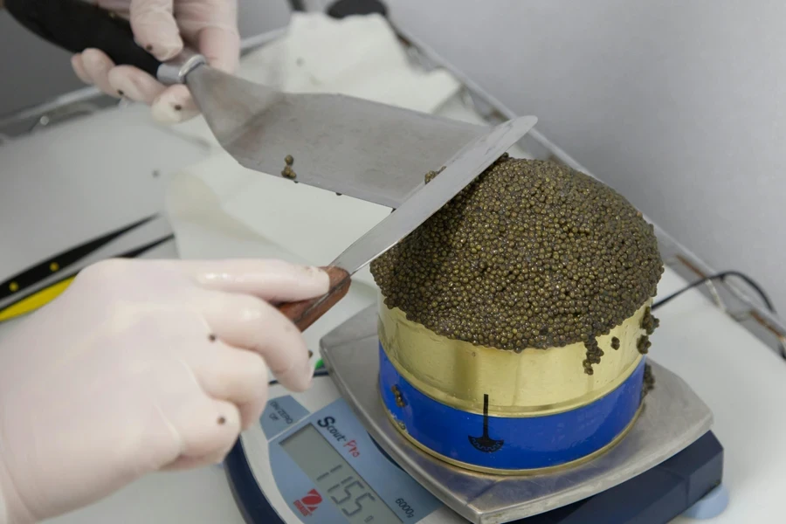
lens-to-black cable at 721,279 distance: 79.6 cm
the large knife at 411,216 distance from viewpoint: 56.0 cm
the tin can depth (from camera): 57.7 cm
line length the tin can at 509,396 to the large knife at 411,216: 10.9 cm
